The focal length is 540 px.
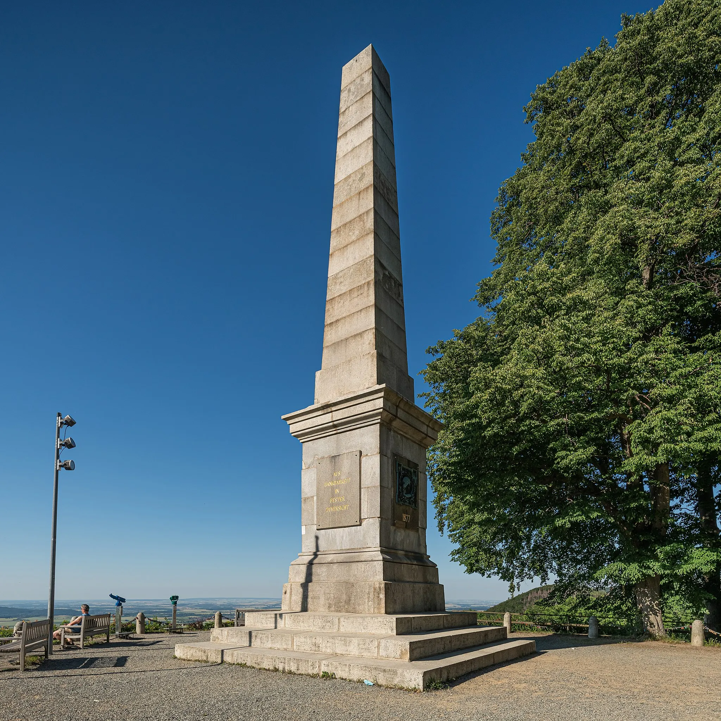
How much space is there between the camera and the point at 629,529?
1691cm

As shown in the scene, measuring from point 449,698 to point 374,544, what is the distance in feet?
10.9

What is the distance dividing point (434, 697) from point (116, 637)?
1272cm

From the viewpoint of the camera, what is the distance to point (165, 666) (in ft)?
28.8

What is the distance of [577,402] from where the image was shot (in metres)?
16.0

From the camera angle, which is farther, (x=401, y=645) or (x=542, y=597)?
(x=542, y=597)

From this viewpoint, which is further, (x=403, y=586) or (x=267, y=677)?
(x=403, y=586)

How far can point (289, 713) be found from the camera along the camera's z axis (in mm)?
5734

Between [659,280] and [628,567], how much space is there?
922 cm

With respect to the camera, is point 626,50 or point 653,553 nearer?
point 653,553

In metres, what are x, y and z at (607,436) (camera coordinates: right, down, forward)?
(8.10, 2.48, 17.73)

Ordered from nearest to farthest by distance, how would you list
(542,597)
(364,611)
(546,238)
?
(364,611) → (546,238) → (542,597)

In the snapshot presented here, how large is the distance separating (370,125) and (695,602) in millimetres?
16097

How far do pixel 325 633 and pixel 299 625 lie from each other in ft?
3.11

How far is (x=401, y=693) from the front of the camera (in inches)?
253

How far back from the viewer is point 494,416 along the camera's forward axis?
1673cm

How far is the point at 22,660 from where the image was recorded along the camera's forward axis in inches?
352

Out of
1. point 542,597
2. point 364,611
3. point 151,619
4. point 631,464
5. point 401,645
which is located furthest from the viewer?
point 542,597

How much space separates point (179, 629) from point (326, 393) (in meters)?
11.7

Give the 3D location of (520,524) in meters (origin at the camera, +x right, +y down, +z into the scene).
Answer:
(5.74, 5.89, 19.41)

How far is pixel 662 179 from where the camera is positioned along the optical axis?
16.2m

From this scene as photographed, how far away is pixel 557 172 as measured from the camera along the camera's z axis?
2181cm

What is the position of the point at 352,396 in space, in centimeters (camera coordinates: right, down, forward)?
(-15, 69, 1026)
